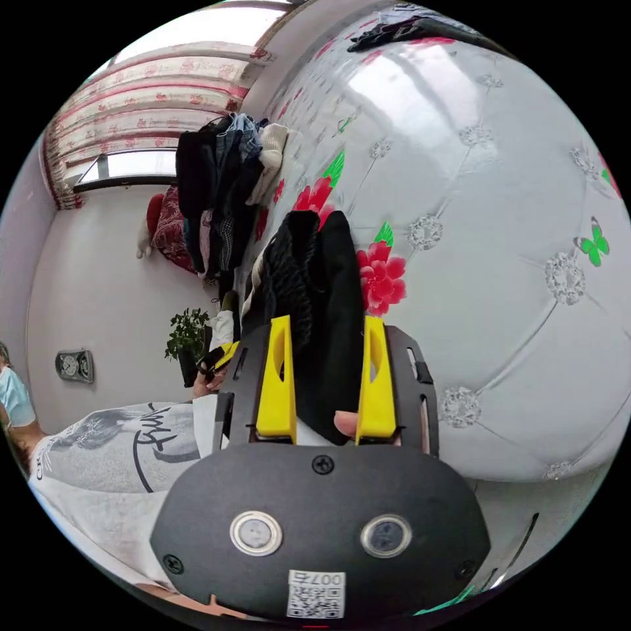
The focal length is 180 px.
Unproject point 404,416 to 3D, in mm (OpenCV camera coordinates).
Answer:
(34, 36, 60)

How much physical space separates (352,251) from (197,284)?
1649 mm

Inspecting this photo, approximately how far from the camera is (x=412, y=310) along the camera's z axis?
14.4 centimetres

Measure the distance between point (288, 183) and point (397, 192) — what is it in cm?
36.5

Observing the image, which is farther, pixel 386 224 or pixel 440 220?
pixel 386 224

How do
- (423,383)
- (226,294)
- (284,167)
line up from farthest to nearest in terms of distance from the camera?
(226,294) > (284,167) > (423,383)

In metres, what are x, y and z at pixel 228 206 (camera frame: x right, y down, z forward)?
(-0.328, -0.436, 0.576)

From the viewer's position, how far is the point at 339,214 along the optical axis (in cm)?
21.1

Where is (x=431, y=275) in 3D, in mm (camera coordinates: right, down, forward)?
(94, -38, 129)

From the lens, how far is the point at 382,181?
0.163 m

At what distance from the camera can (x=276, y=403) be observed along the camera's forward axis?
67 mm

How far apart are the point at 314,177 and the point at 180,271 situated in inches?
62.90

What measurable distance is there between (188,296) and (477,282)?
1747 mm

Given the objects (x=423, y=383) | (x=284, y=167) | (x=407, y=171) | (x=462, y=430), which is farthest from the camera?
(x=284, y=167)

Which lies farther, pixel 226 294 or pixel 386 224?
pixel 226 294

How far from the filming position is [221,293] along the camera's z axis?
1139 mm

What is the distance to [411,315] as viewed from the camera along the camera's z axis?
0.145 m

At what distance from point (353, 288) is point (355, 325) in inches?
1.49

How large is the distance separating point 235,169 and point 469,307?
2.280 ft

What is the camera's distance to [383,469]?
41 mm

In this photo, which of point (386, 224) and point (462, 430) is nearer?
point (462, 430)

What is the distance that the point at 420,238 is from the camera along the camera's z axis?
0.135 metres

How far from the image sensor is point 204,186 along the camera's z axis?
0.475m
